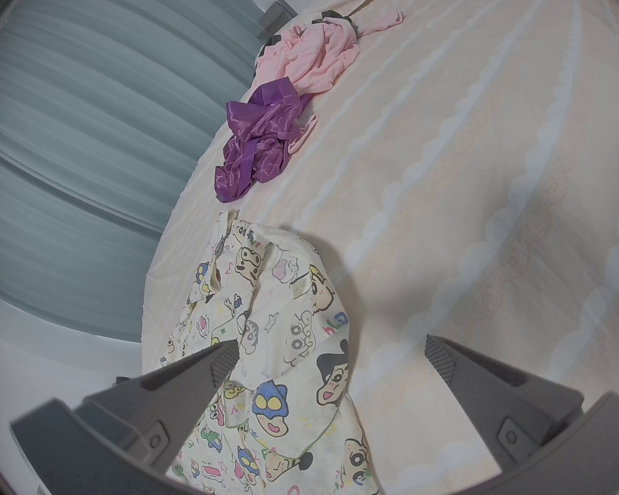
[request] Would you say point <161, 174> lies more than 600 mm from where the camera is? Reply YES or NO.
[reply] YES.
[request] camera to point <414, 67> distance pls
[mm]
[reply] 175 mm.
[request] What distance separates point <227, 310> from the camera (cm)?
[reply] 25.9 cm.
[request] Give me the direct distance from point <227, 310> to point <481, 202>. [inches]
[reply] 11.7 in.
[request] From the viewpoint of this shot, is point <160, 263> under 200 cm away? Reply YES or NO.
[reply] YES.
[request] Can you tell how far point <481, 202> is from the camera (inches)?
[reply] 4.1 in.
